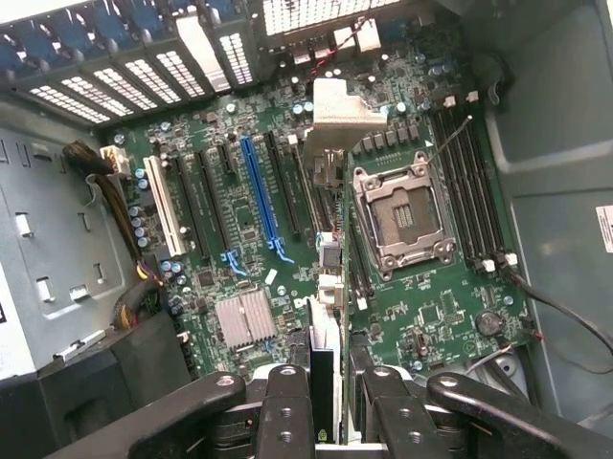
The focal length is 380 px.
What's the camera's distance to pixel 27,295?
I'd estimate 7.8 inches.

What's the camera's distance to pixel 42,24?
I'd estimate 8.0 inches.

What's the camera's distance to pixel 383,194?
I'd estimate 12.9 inches.

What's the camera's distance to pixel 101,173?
I'd estimate 11.0 inches.

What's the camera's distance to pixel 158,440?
I'd estimate 3.1 inches.

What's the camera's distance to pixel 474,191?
I'd estimate 13.0 inches.

